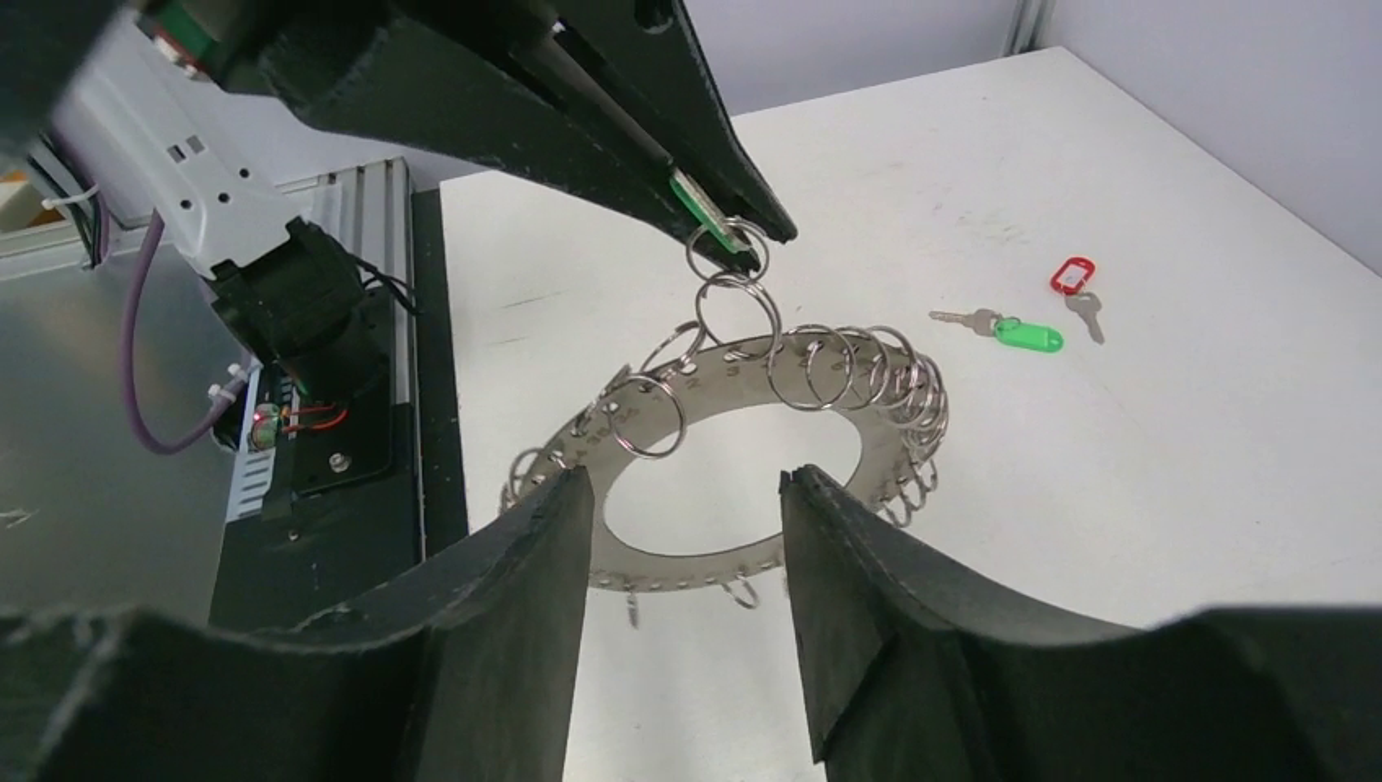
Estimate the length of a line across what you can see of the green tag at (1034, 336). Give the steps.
Actual span ≈ 5.0 cm
Edge pixels: (994, 329), (1063, 341)
Span in pixels = √((1063 - 994)² + (341 - 329)²) = 70 px
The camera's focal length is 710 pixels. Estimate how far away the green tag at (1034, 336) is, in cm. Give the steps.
Distance from the camera = focal length · actual span / span in pixels = 710 · 5.0 / 70 = 50.7 cm
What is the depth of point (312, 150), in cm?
71.5
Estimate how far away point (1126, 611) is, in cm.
39.5
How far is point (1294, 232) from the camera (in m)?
0.574
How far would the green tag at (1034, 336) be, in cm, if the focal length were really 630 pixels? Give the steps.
Distance from the camera = focal length · actual span / span in pixels = 630 · 5.0 / 70 = 45.0 cm
